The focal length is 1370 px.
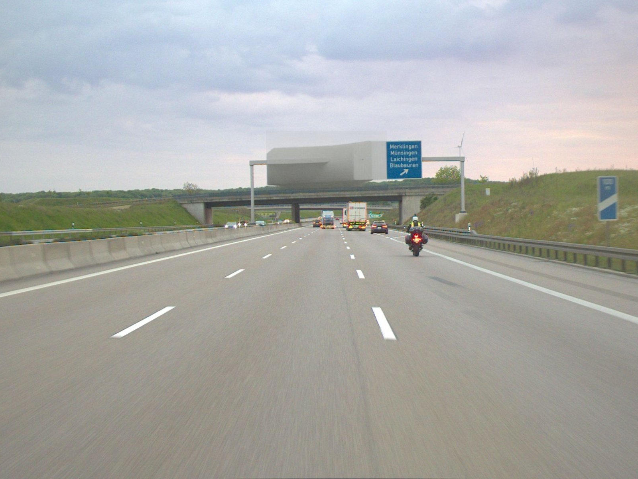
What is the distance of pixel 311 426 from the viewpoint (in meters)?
10.1

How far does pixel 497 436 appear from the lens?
957cm

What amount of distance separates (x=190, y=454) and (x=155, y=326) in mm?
10083

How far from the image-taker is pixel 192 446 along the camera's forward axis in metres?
9.15

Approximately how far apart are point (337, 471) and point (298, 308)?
14553 millimetres

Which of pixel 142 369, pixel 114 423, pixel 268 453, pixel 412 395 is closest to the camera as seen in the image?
pixel 268 453

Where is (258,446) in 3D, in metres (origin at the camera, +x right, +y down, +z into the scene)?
(-0.40, 1.37, 9.10)

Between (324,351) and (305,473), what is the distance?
7427 millimetres

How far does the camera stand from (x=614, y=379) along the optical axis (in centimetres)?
1297

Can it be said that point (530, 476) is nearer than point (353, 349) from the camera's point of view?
Yes

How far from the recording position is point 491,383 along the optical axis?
12.6 metres

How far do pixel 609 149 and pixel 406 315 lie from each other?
87.4 feet

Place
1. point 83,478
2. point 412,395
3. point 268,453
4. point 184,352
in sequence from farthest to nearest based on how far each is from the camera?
point 184,352 → point 412,395 → point 268,453 → point 83,478

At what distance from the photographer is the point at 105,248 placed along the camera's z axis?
43.8 meters

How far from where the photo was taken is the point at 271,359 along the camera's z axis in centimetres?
1474

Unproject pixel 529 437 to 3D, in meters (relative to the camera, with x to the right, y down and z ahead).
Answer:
(1.47, 1.37, 9.51)

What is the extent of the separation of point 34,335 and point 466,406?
26.4 ft

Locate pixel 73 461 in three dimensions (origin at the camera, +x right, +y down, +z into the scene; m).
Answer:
(-1.53, 1.37, 8.50)

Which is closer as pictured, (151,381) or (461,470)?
(461,470)

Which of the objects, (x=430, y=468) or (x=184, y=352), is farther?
(x=184, y=352)

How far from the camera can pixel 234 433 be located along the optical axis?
969 cm

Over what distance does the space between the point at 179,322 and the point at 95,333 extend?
82.6 inches

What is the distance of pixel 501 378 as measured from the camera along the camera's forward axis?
13.1 m
